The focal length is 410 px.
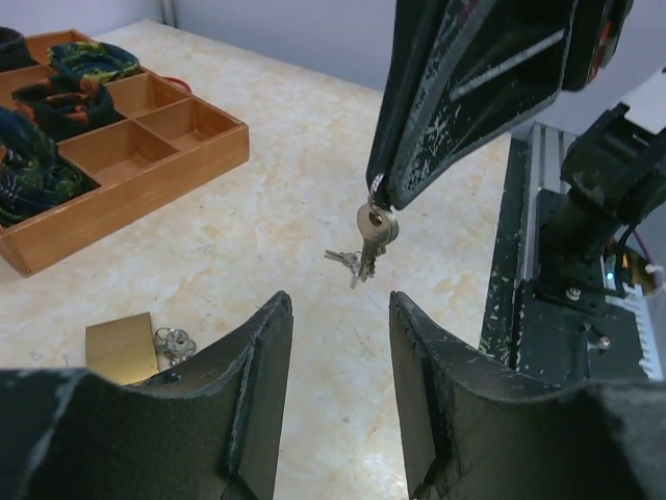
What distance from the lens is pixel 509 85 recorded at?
0.478ft

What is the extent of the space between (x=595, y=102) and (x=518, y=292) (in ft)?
1.38

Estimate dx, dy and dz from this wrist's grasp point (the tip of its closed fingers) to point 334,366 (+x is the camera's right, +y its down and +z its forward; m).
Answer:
(-0.004, 0.073, 0.174)

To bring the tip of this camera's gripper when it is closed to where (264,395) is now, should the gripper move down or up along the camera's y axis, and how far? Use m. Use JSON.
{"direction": "down", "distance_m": 0.019}

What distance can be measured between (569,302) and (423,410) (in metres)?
0.37

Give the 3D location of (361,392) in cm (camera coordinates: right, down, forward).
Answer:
(1.8, 10.9, 31.2)

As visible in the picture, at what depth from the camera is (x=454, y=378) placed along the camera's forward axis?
0.07 m

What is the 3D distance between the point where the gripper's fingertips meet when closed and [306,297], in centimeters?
21.9

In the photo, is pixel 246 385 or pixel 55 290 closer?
pixel 246 385

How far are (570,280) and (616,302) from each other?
0.05 meters

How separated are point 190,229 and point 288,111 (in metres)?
0.27

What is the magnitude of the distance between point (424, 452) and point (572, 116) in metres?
0.73

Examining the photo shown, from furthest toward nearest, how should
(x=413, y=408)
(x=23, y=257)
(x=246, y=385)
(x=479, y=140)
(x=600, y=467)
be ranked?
(x=23, y=257) → (x=479, y=140) → (x=413, y=408) → (x=246, y=385) → (x=600, y=467)

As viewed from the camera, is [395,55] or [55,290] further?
[55,290]

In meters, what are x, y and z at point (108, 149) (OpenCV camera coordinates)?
(-0.245, -0.108, 0.430)

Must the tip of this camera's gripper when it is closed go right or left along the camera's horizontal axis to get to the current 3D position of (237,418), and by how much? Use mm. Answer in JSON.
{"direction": "left", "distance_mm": 21}

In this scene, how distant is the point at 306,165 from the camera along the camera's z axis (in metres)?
0.51

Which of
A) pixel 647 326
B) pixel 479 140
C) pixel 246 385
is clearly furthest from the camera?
pixel 647 326

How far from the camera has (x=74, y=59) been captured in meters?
0.50

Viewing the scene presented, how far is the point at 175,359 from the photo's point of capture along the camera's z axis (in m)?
0.30

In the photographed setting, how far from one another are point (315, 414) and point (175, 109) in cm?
37.8

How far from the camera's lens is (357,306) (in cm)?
36.8

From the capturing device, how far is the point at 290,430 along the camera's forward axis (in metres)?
0.28

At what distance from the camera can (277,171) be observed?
489 millimetres

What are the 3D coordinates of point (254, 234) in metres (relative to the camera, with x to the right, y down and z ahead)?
(-0.084, -0.016, 0.410)

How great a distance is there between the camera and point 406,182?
125 mm

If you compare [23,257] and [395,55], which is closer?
[395,55]
